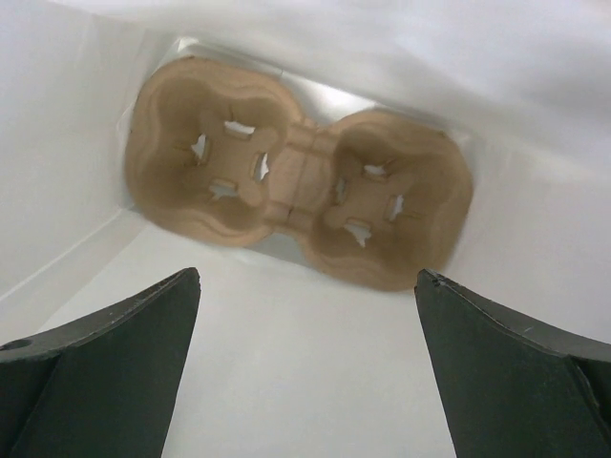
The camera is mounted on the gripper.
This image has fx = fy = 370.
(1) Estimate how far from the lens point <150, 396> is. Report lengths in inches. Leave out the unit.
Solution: 4.0
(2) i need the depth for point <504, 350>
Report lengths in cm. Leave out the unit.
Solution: 8.1
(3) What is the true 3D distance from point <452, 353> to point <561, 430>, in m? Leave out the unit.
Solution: 0.046
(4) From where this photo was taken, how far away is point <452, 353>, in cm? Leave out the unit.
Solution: 11.1
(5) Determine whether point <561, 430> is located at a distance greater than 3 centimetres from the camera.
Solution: Yes.
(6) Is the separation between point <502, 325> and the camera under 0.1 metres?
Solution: Yes.
